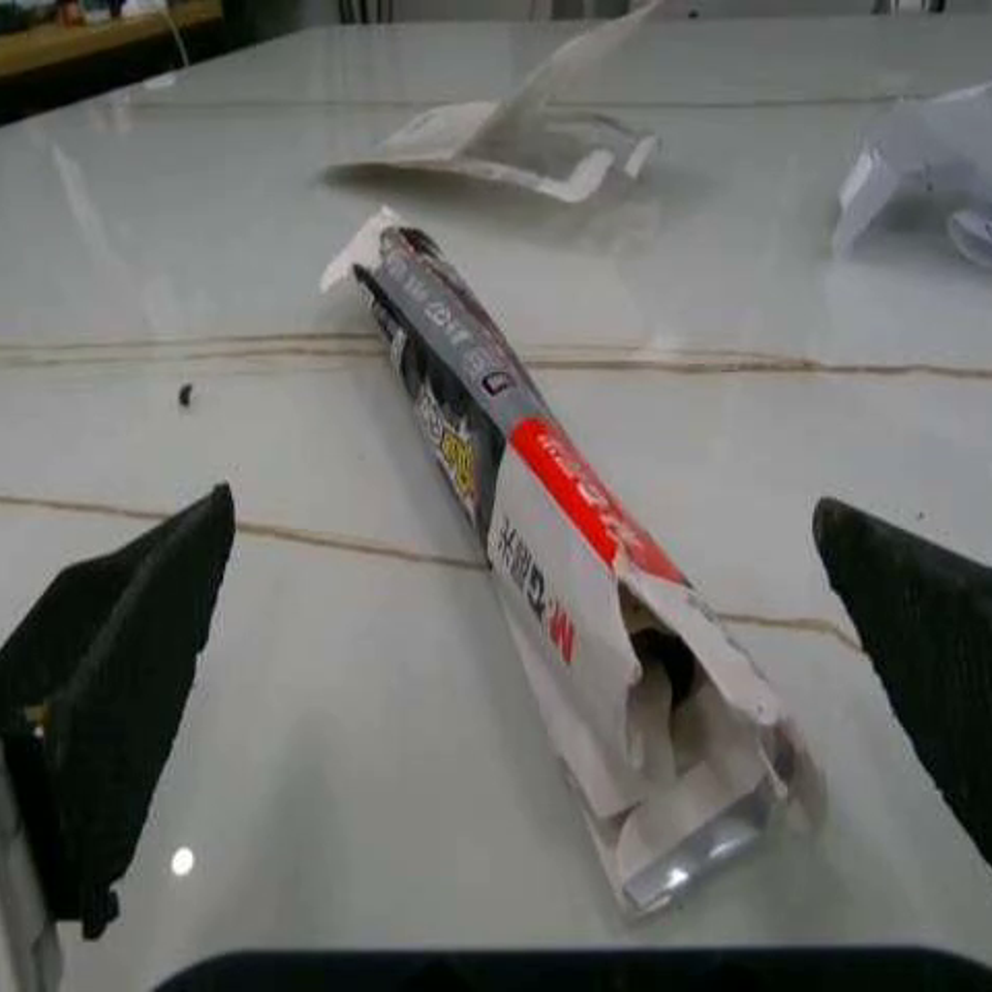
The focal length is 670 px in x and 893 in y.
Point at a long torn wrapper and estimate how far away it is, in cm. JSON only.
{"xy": [542, 517], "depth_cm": 11.5}
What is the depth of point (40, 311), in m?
0.28
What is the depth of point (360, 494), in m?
0.17
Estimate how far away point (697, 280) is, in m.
0.24
